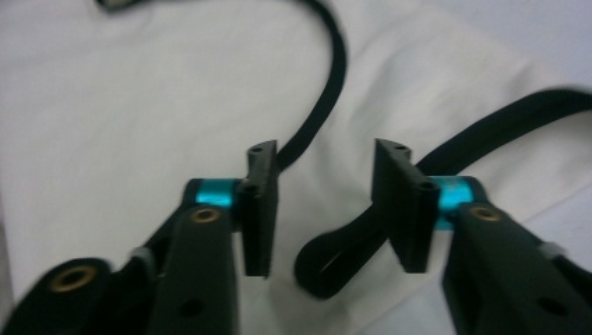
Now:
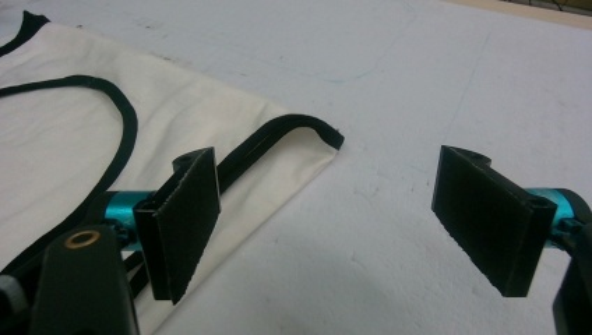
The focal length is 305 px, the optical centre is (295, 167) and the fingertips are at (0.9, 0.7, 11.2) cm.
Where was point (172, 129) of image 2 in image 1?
[392, 68]
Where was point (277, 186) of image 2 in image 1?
[535, 185]
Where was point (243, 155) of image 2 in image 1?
[498, 129]
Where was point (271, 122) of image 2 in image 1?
[544, 93]
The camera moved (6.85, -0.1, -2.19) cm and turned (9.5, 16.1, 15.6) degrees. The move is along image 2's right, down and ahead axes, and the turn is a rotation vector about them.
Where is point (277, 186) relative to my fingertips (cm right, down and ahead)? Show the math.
In image 1: (535, 185)
Lens distortion: small
Without the rotation = (535, 185) rotated by (-9.5, -16.1, -15.6) degrees = (424, 184)
Parallax in x = 424 - 277 = 147 px
Pixels from centre = 424 - 295 = 129 px
Depth = (focal length · move right - pixels from centre · move ahead) / parallax = (305 · 6.85 - 129 · (-2.19)) / 147 = (2089.25 - (-282.51)) / 147 = 2371.76 / 147 = 16.1 cm
Right of the camera = (x - centre x) · depth / focal length = (277 - 295) · 16.1 / 305 = -1.0 cm
Down from the camera = (y - centre y) · depth / focal length = (186 - 167) · 16.1 / 305 = 1.0 cm
Offset = (right, down, depth) - fingertips = (-1.0, 1.0, 16.1) - (0.9, 0.7, 11.2) = (-1.9, 0.3, 4.9) cm
Between the fingers? no
